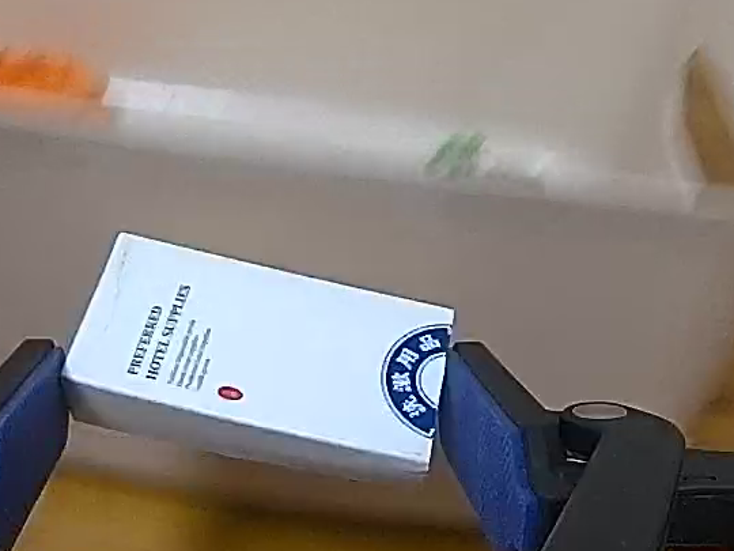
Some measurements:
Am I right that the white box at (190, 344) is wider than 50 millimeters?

No.

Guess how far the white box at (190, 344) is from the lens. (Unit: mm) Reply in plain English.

The depth of the white box at (190, 344) is 131 millimeters.

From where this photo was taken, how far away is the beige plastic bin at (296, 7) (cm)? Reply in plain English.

The z-distance from the camera to the beige plastic bin at (296, 7) is 37.7 centimeters.

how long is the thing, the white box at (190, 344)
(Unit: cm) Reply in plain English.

The estimate for the length of the white box at (190, 344) is 4.8 centimeters.

